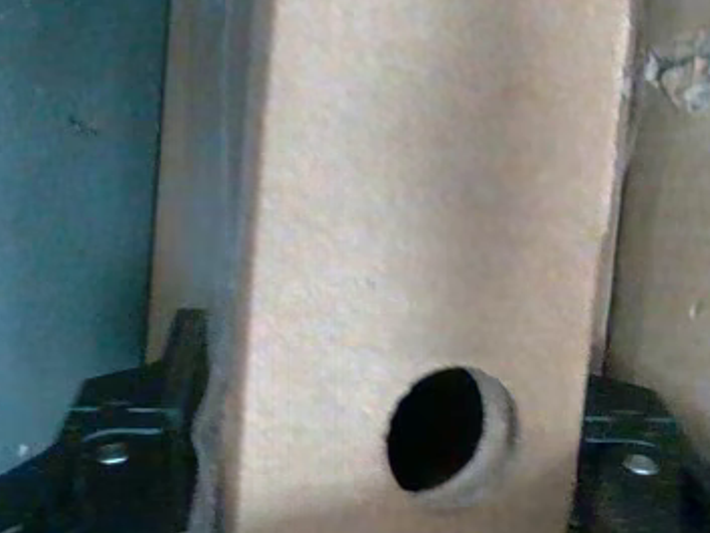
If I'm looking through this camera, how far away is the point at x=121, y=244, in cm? I'd say 26.1 cm.
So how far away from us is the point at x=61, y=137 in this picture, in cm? It's roughly 25.3 cm from the lens.
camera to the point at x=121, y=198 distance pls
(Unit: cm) 26.0 cm from the camera.
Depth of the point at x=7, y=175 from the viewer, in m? I'd estimate 0.249 m.
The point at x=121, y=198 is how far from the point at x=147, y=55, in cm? Roughly 4.2 cm in a straight line.
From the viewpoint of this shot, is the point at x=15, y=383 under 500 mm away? yes
